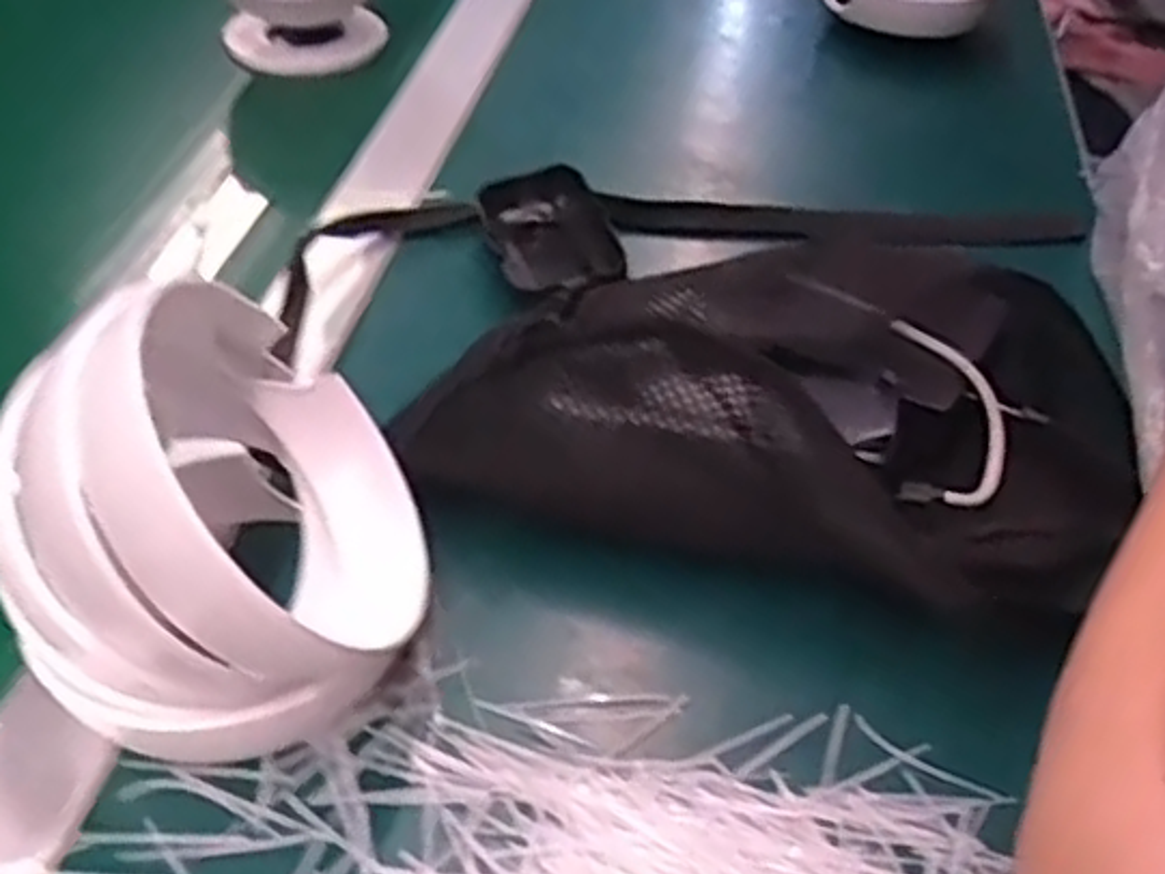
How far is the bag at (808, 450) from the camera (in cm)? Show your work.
Endpoints: (463, 354), (1139, 503)
Actual size ≈ 25.3 cm
Apparent size = √((1139 − 463)² + (503 − 354)²) = 692 px
Focal length ≈ 1220 px
Distance = focal length × actual size / apparent size = 1220 × 25.3 / 692 = 44.6 cm
